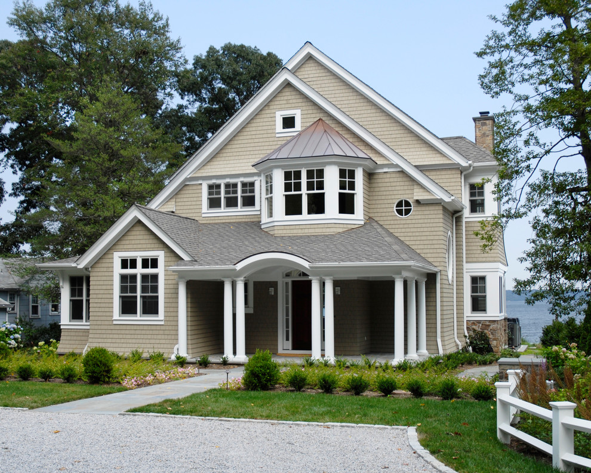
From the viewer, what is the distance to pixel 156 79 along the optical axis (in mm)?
37750

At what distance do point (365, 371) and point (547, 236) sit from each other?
22.2 feet

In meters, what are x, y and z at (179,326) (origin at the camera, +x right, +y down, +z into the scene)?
(-3.18, 2.48, 17.88)

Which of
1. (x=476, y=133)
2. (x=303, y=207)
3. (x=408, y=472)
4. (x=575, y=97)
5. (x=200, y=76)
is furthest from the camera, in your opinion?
(x=200, y=76)

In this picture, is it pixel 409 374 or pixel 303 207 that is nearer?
pixel 409 374

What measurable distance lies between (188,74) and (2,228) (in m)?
14.9

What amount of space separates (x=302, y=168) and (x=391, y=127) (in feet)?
11.6

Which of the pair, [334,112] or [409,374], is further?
[334,112]

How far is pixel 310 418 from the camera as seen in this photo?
9.71 meters

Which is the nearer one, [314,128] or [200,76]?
[314,128]

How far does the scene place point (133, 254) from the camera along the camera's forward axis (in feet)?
61.1

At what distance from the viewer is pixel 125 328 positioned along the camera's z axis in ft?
61.4

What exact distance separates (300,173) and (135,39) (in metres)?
21.8

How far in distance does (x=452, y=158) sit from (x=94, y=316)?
11.7 m

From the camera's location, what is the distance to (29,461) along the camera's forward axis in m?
7.55

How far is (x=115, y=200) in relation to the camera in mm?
27469

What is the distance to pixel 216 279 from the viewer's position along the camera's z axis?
17859 millimetres

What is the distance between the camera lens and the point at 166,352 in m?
18.2

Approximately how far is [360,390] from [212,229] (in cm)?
967

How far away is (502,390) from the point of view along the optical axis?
8.40m

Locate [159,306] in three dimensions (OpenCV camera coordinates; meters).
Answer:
(-3.87, 2.00, 18.50)

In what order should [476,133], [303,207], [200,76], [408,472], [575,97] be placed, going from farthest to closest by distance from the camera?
1. [200,76]
2. [476,133]
3. [303,207]
4. [575,97]
5. [408,472]

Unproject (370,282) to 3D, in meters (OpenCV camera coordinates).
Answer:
(2.33, 1.42, 20.14)
